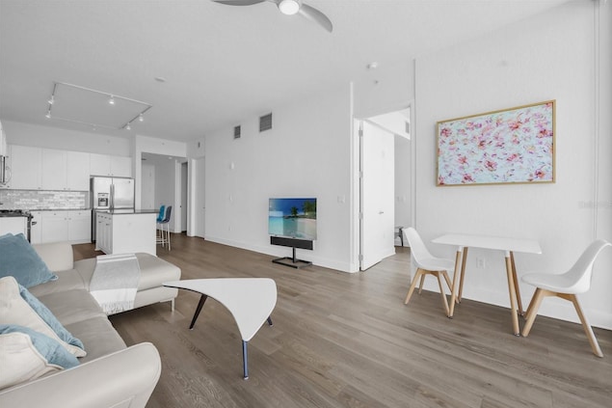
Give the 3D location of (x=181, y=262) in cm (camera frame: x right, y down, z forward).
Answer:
(-222, 105, 472)

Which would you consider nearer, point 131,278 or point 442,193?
point 131,278

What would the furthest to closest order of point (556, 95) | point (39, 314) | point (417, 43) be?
point (417, 43) → point (556, 95) → point (39, 314)

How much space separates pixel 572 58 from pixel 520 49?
0.44m

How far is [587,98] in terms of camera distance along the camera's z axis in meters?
2.47

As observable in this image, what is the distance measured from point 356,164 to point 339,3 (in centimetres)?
219

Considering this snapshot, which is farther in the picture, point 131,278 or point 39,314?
point 131,278

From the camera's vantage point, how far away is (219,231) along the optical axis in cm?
679

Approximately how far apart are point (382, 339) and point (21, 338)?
7.16 feet

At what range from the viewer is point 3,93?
4.47 meters

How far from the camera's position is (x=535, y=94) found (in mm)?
2705

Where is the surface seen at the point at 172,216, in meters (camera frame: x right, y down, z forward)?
(-4.55, 0.43, 9.02)

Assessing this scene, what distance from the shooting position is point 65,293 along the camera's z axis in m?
2.02

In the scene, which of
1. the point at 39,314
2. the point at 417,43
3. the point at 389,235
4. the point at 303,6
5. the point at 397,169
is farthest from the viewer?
the point at 397,169

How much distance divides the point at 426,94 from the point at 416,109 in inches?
8.2

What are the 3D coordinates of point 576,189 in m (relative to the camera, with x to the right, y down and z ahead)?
(2.59, -0.14, 2.51)

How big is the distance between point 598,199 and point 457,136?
4.48ft

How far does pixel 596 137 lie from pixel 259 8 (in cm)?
338

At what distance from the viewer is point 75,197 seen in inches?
275

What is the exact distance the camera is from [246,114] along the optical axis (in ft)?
18.5

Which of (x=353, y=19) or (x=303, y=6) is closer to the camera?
(x=303, y=6)

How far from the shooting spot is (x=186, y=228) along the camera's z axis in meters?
8.97

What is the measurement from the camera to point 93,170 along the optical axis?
23.0 feet
